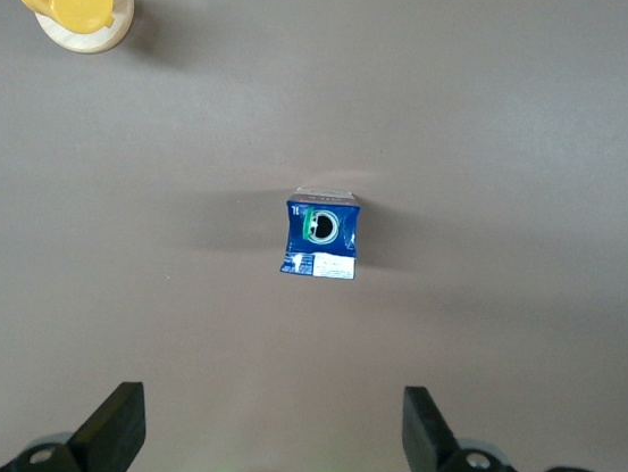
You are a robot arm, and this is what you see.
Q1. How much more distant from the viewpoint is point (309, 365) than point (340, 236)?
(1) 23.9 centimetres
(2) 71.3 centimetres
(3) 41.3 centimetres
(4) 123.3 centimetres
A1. 1

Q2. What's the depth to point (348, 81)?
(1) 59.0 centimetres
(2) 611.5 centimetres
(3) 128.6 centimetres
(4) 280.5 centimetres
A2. 1

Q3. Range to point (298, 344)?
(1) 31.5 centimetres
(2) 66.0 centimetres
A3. 2

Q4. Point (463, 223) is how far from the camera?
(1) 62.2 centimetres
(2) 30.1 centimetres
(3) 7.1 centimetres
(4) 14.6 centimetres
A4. 1

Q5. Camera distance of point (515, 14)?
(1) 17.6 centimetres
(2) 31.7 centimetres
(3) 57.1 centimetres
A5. 3

